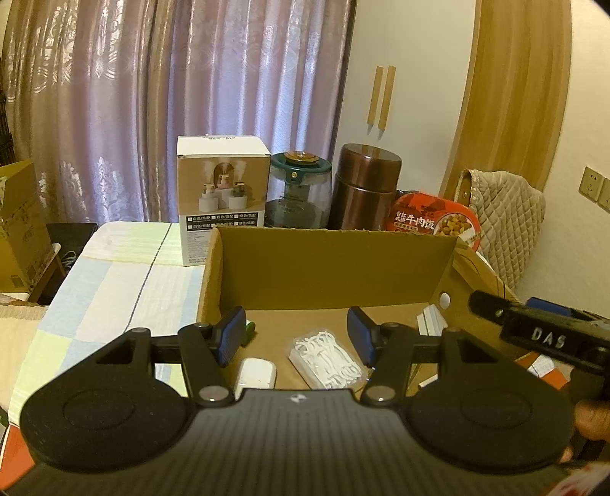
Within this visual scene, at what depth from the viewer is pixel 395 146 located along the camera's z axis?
0.794m

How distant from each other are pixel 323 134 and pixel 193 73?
66.9 cm

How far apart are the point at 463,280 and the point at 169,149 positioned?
1251 mm

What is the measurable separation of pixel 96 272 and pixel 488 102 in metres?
0.870

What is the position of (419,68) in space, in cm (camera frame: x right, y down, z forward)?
(33.9, -48.6, 63.3)

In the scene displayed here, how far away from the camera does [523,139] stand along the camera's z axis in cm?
56.7

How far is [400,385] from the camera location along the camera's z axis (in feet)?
0.204

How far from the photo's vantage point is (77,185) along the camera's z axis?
3.723ft

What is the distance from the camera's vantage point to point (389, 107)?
0.810 meters

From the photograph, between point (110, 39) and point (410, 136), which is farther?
point (110, 39)

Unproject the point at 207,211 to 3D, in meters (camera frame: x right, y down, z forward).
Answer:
(-0.130, -0.044, 0.393)

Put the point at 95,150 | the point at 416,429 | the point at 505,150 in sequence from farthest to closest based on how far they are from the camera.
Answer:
the point at 95,150 → the point at 505,150 → the point at 416,429

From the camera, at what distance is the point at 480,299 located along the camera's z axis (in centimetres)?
17.5

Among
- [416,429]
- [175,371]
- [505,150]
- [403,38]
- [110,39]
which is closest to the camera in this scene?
[416,429]

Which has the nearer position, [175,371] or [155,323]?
[175,371]

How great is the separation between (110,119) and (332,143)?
1077 millimetres

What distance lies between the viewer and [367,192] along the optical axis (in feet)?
1.500

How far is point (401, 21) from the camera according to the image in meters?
0.662

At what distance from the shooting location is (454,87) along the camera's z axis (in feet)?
1.699

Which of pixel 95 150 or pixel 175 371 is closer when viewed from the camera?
pixel 175 371

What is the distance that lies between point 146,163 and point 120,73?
46.6cm

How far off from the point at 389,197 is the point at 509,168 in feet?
1.524

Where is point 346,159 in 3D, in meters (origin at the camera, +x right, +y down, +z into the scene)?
(0.079, -0.137, 0.448)
